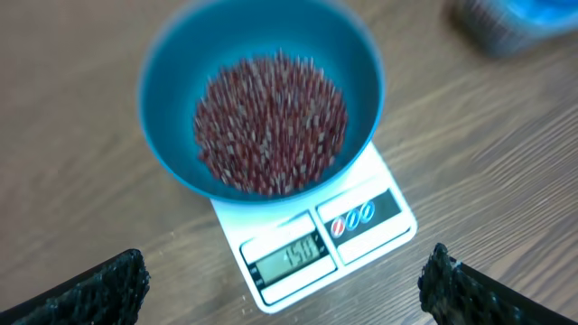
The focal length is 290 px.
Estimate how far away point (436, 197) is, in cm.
27.6
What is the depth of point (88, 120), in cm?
31.5
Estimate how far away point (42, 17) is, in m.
0.36
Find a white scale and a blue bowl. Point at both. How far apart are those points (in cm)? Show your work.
White scale: at (303, 239), depth ≈ 25.2 cm
Blue bowl: at (223, 31), depth ≈ 24.5 cm
Gap in the image plane ≈ 18.9 cm
Depth gap = 25.2 - 24.5 = 0.7 cm
Total distance = √(gap in the image plane² + depth gap²) = √(18.9² + 0.7²) = 18.9 cm
